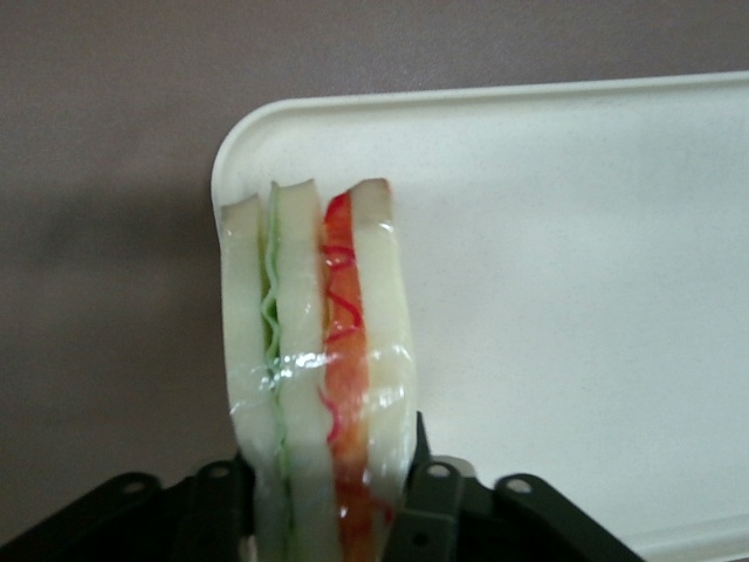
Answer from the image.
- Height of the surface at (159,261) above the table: 0.000 m
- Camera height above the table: 0.193 m
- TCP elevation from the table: 0.050 m
